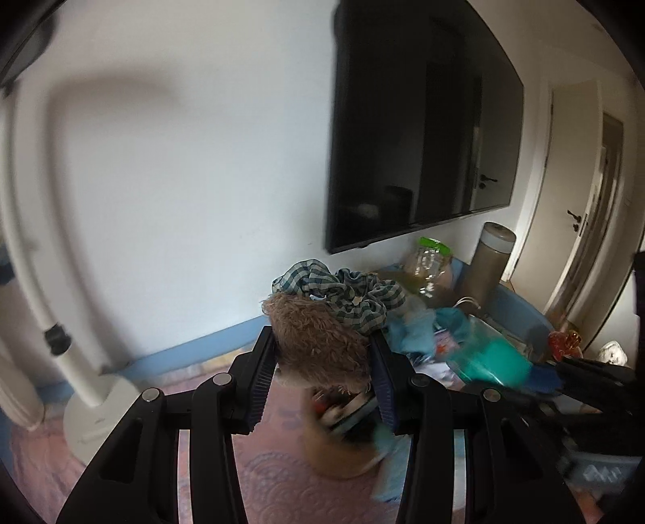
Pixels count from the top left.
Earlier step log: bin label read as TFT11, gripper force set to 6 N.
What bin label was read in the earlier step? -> The bin label was read as TFT11.
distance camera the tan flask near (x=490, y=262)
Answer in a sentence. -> The tan flask near (x=490, y=262) sits about 0.358 meters away.
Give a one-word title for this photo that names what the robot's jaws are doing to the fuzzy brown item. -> Gripping
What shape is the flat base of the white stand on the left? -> Round, like a disc
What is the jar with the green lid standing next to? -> It is next to a tall brownish-grey flask.
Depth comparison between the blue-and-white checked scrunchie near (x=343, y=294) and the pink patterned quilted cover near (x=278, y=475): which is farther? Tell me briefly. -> Farther: the pink patterned quilted cover
